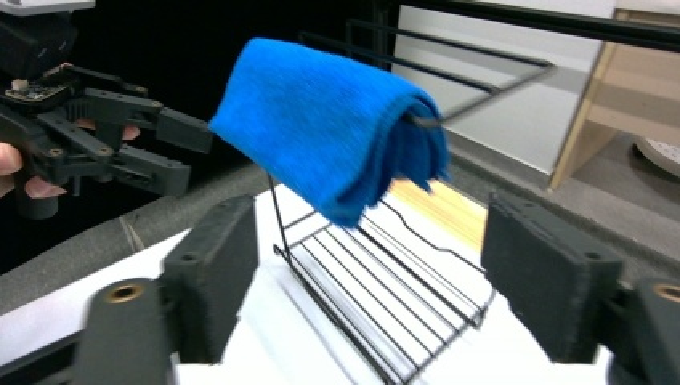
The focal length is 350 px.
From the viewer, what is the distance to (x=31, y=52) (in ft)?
0.686

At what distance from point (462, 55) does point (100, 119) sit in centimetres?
145.1

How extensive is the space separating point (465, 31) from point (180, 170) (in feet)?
4.720

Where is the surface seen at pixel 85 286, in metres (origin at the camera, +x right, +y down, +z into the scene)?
(-0.312, 0.116, 0.426)

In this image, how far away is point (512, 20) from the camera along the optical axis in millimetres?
937

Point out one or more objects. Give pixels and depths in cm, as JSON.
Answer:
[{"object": "cloth", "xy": [329, 145], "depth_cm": 16.5}]

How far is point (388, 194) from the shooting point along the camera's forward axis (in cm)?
52.6

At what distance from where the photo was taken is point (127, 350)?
2.08 inches

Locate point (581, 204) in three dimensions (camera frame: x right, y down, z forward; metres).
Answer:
(0.928, 0.048, 1.327)

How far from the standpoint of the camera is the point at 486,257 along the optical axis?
9.6cm

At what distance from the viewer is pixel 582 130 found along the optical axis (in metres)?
1.254

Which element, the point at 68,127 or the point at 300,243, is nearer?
the point at 68,127

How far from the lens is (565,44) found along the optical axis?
44.38 inches

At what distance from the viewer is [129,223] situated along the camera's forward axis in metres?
1.422

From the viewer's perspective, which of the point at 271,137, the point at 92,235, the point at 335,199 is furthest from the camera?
the point at 92,235

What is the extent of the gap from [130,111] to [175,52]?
1.055 metres

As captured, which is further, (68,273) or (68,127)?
(68,273)

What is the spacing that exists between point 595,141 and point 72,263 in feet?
6.940
